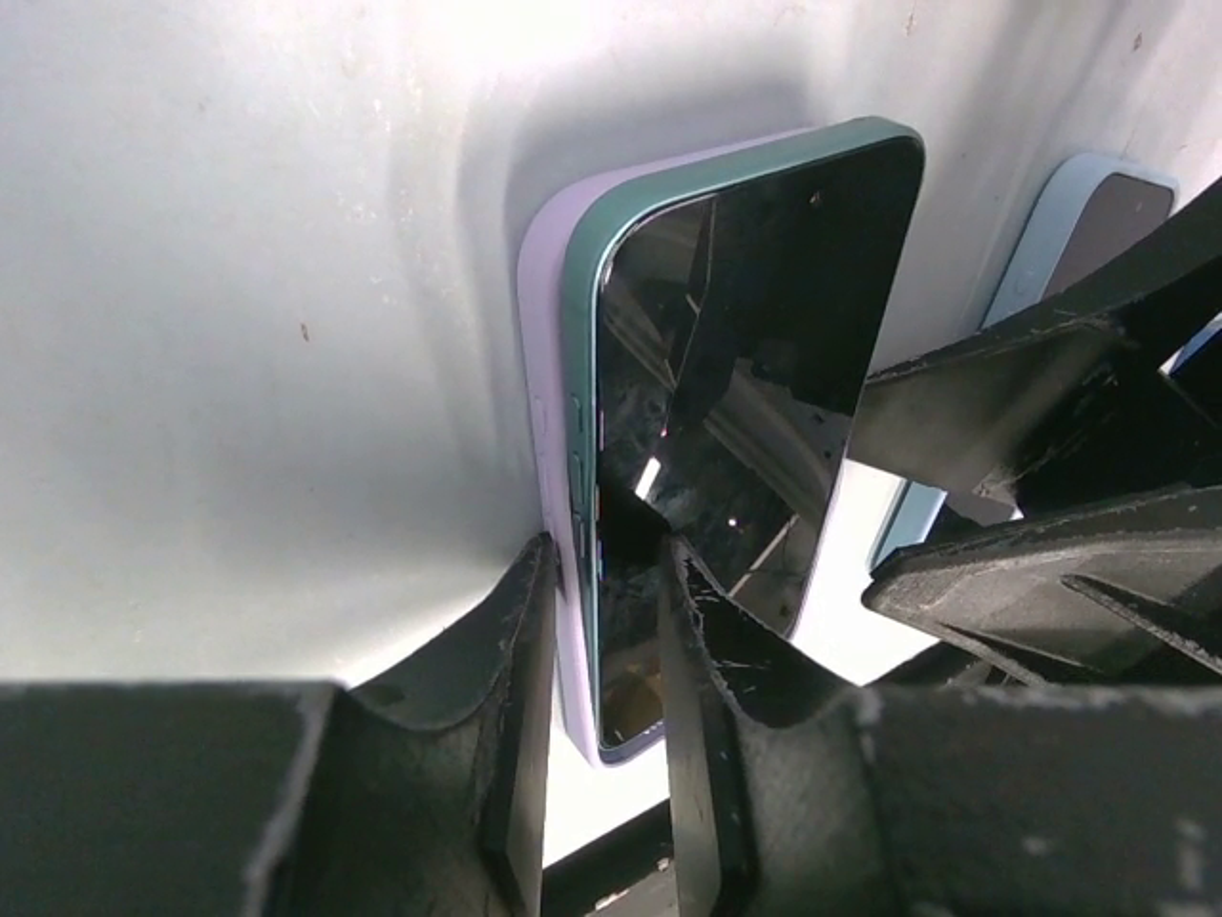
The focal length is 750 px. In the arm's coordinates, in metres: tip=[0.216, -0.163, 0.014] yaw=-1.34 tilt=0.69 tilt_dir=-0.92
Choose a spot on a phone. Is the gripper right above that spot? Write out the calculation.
Phone: pixel (701, 295)
Spot straight below the gripper: (608, 553)
Gap right in the image ≈ 0.009 m
Gap up in the image ≈ 0.056 m
Image right, in the arm's axes = (cos(yaw), sin(yaw)) = (cos(-1.34), sin(-1.34)) = (0.229, -0.973)
Image up, in the arm's axes = (-sin(yaw), cos(yaw)) = (0.973, 0.229)
Move = gap right × image right + gap up × image up = 0.009 × (0.229, -0.973) + 0.056 × (0.973, 0.229) = (0.057, 0.004) m
New position = tip + move = (0.216, -0.163) + (0.057, 0.004) = (0.273, -0.159) m
Length of the move = √(0.057² + 0.004²) = 0.057 m
Lined up (within 0.02 m)? 0.057 ≥ 0.02, so no
